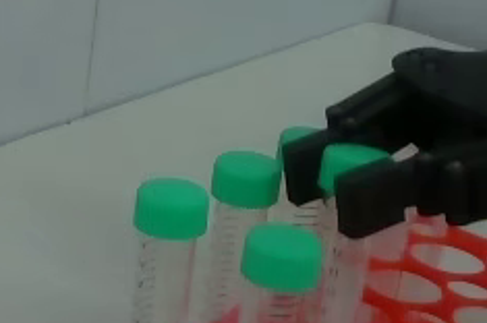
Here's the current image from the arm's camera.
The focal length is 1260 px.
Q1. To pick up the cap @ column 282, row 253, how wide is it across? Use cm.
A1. 1.9 cm

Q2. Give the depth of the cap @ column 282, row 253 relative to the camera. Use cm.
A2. 31.7 cm

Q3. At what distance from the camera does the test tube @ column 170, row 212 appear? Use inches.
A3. 13.2 in

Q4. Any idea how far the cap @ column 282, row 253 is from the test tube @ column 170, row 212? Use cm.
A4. 3.5 cm

